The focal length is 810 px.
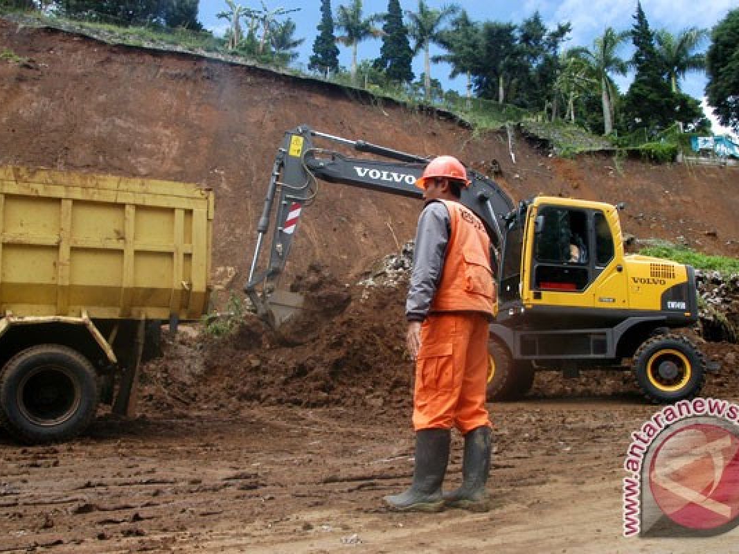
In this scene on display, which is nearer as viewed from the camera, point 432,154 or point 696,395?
point 696,395

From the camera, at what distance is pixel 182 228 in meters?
7.88

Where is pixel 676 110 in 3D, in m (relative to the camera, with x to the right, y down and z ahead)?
(16.54, -8.98, 43.47)

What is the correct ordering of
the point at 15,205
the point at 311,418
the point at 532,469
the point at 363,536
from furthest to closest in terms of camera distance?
the point at 311,418, the point at 15,205, the point at 532,469, the point at 363,536

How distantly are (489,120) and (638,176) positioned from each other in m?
5.72

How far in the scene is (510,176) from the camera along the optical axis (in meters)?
26.7

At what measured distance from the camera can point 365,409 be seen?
10508 mm

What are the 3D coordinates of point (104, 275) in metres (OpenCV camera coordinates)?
(-2.48, -0.02, 7.52)

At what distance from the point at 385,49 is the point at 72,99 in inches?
1199

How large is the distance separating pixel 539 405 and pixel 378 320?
11.8 ft

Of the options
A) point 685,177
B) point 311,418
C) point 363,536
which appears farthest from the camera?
point 685,177

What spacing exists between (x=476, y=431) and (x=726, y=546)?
4.76 ft

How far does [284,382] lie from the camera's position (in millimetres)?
11529

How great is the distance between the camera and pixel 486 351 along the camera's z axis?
15.6 ft

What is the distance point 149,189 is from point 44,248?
1112mm

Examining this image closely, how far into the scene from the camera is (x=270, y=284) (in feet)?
36.9

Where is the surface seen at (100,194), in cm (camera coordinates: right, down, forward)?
(-252, -77, 752)

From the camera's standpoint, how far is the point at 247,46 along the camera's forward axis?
112 feet

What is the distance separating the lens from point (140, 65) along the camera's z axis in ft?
78.1

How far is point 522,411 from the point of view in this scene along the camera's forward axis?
1039cm

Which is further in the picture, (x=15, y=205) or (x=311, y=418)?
(x=311, y=418)

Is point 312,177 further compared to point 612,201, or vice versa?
point 612,201

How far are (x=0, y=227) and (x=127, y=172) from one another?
46.4ft
